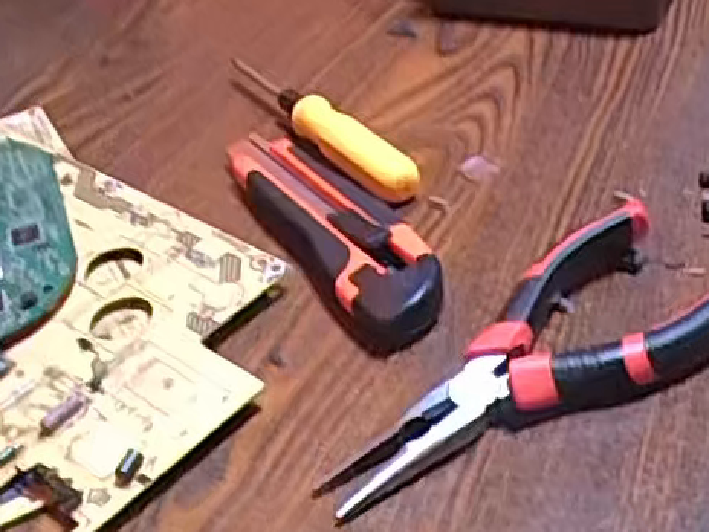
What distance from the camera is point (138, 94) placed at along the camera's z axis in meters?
0.537

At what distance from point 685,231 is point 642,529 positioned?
138 mm

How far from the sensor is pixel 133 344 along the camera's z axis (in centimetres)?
36.0

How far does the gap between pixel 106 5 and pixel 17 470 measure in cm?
45.3

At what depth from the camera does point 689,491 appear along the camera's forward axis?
289 mm

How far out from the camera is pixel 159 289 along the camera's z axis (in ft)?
1.257

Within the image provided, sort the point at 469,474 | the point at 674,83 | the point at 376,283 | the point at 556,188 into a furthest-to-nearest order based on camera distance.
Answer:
the point at 674,83
the point at 556,188
the point at 376,283
the point at 469,474

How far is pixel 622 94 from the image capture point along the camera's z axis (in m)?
0.465

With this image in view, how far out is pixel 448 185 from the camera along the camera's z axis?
427 millimetres

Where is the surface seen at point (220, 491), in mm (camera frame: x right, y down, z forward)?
(-42, 71, 314)

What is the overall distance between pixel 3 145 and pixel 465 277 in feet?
0.779

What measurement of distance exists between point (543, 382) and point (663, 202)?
4.85 inches

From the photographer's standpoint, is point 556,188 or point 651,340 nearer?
point 651,340

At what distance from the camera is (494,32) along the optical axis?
530 mm

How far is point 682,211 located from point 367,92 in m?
0.173

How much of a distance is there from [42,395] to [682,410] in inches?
8.43

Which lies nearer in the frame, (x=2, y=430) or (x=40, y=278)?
(x=2, y=430)

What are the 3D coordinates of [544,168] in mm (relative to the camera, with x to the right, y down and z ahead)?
(82, -42, 428)

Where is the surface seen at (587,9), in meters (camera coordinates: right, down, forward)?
(0.134, -0.147, 0.568)

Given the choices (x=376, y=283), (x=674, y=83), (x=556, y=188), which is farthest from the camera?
(x=674, y=83)

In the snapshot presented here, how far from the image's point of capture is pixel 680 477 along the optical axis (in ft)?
0.963

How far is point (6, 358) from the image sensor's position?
0.362 meters

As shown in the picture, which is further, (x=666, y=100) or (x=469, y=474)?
(x=666, y=100)
